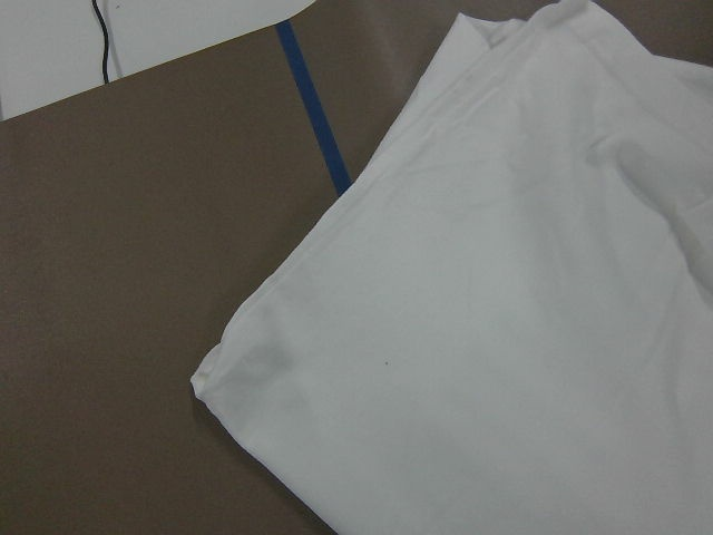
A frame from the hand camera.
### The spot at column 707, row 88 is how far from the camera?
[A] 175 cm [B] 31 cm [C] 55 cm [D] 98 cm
[B] 31 cm

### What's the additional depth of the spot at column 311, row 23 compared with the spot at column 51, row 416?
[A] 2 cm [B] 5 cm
[B] 5 cm

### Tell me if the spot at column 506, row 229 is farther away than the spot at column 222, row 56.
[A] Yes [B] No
[B] No

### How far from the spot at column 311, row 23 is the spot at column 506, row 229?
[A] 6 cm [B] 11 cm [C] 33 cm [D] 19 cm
[D] 19 cm

